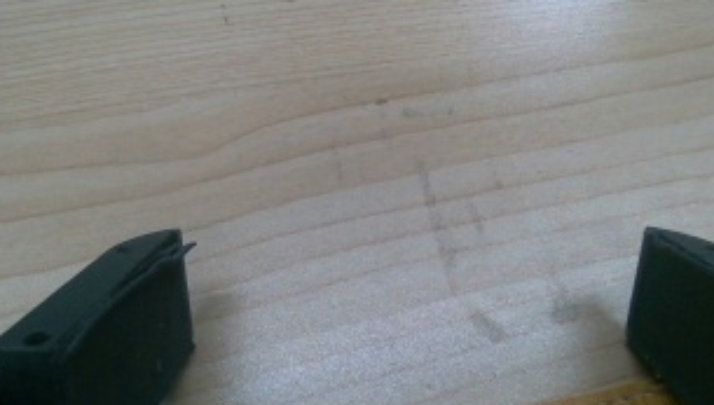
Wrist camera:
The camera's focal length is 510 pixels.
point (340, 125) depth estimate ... 4.9 in
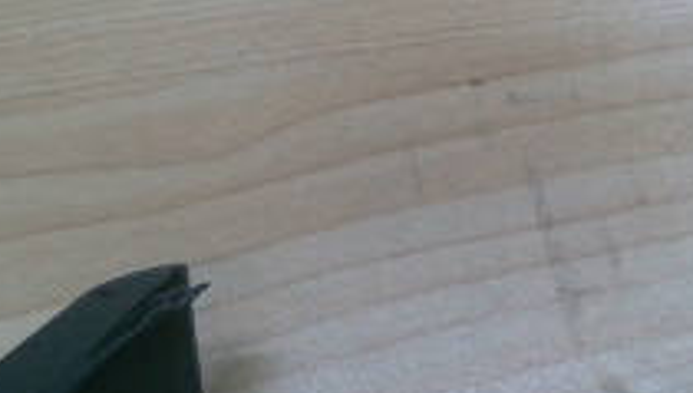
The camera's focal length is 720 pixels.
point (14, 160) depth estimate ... 5.1 in
